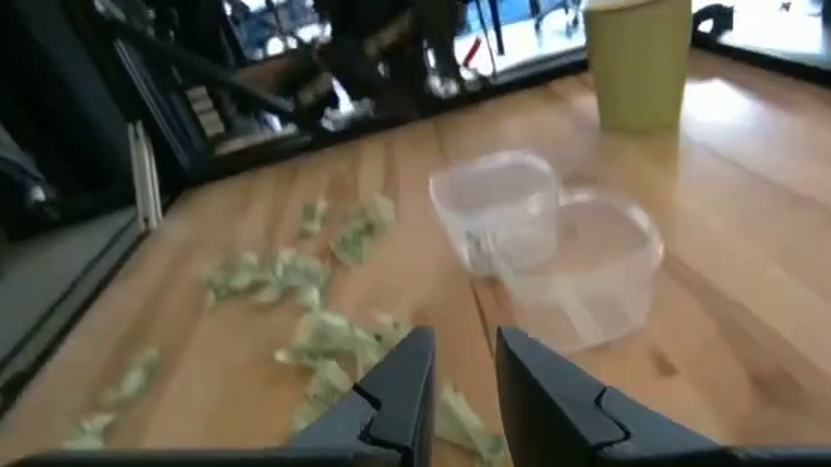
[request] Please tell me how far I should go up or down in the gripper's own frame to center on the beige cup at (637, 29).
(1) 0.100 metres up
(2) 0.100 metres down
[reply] 1
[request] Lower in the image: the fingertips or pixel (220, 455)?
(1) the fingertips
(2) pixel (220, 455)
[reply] 2
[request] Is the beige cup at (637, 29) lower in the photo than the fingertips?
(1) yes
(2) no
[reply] 2
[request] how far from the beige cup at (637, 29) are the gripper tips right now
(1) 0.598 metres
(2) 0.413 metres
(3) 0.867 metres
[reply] 2
